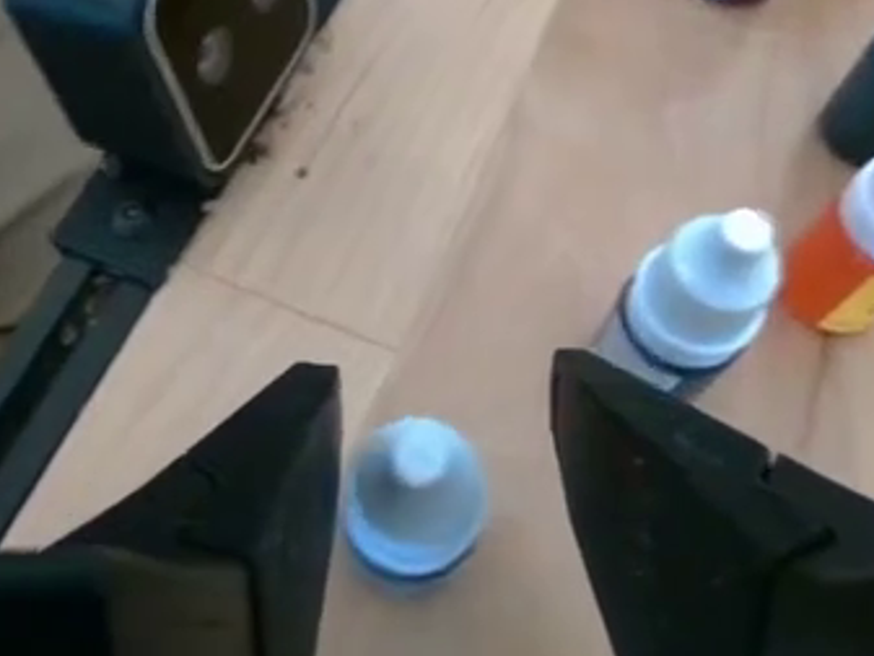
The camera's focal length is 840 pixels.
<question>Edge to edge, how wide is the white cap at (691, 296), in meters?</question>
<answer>0.017 meters.</answer>
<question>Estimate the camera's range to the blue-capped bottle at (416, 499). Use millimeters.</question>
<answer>95 millimeters.</answer>
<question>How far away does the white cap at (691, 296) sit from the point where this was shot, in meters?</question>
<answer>0.107 meters.</answer>
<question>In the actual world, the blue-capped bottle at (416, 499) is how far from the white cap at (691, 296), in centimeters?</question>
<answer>4.4 centimeters.</answer>
